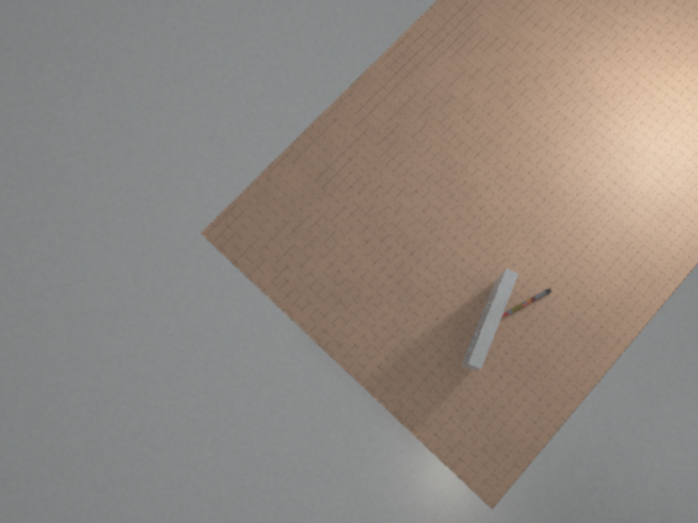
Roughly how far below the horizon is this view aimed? 78 degrees
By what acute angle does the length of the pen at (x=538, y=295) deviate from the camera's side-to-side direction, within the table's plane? 27 degrees
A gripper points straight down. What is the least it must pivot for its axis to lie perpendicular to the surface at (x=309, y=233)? 0 degrees
